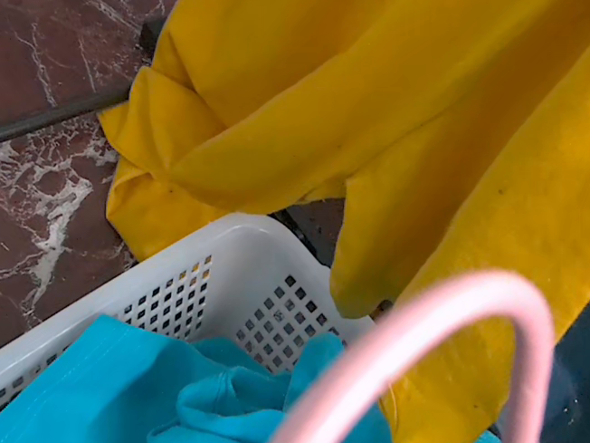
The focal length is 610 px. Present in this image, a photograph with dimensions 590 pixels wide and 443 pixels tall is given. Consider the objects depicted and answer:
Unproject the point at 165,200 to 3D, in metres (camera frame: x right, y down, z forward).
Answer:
(-0.105, -0.015, 0.472)

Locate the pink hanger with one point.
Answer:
[378, 363]

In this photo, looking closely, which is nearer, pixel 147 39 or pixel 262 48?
pixel 262 48

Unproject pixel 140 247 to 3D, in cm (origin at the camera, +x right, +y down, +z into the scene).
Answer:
(-12.1, 1.9, 45.8)

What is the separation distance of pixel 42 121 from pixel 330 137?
29.6 centimetres

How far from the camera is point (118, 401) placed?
32.2cm

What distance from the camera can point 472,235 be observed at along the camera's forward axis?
22.6 centimetres

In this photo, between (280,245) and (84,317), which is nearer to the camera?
(84,317)

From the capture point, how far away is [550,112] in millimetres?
196

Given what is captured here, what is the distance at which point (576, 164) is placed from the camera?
0.195m

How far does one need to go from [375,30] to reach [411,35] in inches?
0.73

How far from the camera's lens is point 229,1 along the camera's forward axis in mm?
432

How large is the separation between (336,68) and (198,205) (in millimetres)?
207

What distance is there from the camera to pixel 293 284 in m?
0.408

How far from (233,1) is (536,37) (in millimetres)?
261

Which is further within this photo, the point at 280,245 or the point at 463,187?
the point at 280,245

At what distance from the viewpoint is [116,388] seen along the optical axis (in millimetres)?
323

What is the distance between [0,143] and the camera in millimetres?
466
